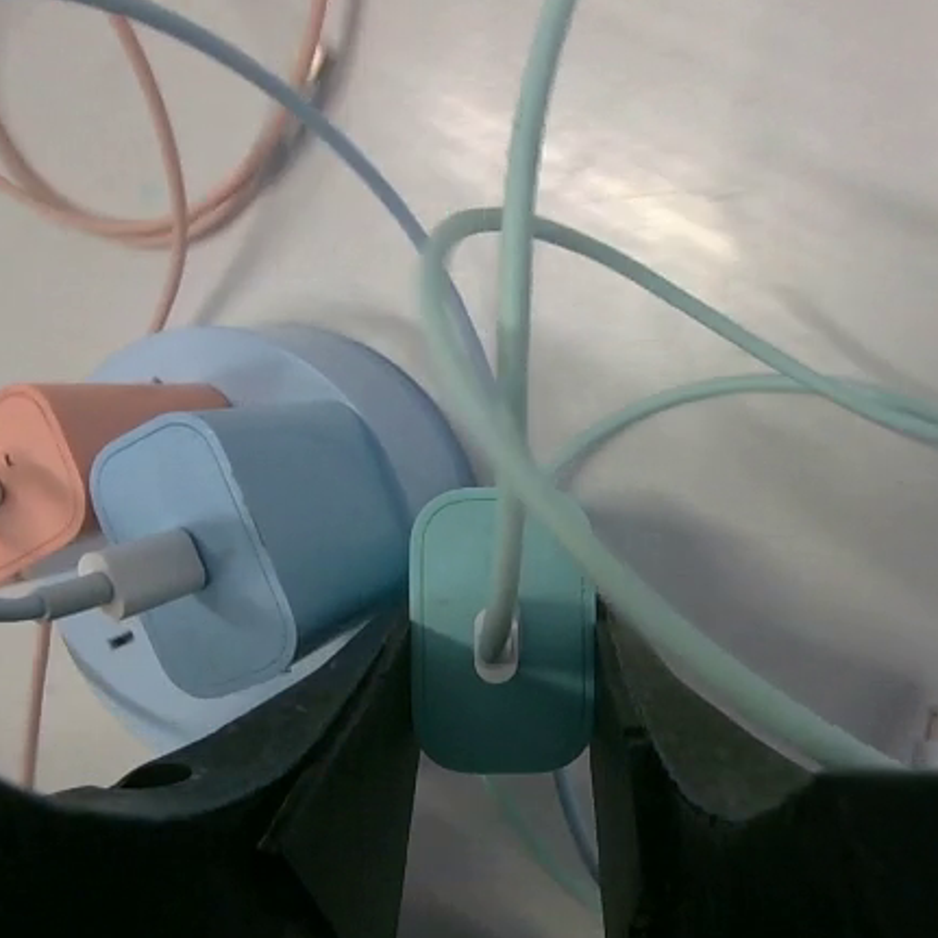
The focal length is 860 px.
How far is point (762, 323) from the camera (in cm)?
16.1
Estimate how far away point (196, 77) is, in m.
0.192
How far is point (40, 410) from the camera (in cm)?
14.3
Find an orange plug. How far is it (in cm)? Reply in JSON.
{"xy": [33, 438], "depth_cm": 14.4}
